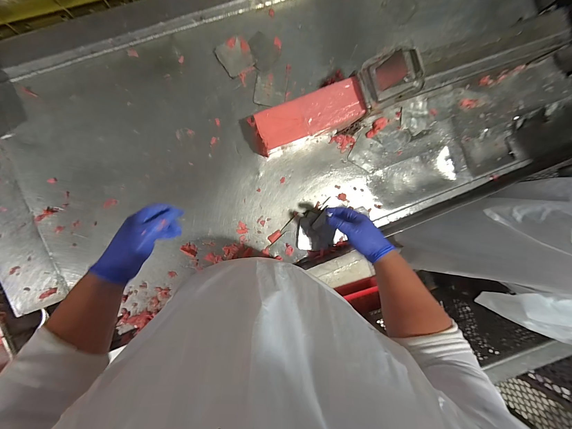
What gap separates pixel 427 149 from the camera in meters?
0.703

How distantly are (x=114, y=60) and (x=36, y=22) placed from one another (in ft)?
0.465

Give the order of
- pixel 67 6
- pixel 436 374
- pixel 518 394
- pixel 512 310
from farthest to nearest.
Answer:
pixel 518 394 → pixel 512 310 → pixel 67 6 → pixel 436 374

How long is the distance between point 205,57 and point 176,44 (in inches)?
3.20

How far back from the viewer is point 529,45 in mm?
603

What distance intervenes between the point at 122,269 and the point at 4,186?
505 millimetres

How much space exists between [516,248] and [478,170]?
24.2 centimetres

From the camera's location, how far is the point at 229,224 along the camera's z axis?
0.653 meters

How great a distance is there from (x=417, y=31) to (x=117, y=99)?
2.703 ft

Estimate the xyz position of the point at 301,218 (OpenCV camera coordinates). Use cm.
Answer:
(4.0, 1.1, 65.5)

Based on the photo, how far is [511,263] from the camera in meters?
0.612

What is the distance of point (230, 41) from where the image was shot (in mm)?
628

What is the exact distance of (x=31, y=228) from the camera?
1.965ft

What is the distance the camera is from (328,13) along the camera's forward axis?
2.168 feet

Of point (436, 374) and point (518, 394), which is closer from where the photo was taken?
point (436, 374)

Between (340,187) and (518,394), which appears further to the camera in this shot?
(518,394)

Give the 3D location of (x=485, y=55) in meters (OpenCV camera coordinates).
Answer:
(0.484, -0.386, 0.593)

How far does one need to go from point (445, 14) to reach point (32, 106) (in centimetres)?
110.3

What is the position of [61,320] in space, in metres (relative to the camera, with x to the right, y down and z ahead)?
(-0.302, 0.143, 0.329)

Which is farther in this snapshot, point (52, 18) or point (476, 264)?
point (476, 264)

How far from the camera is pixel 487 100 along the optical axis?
2.343ft

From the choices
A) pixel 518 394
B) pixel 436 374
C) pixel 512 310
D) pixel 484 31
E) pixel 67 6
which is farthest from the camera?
pixel 518 394

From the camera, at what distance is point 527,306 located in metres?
0.553
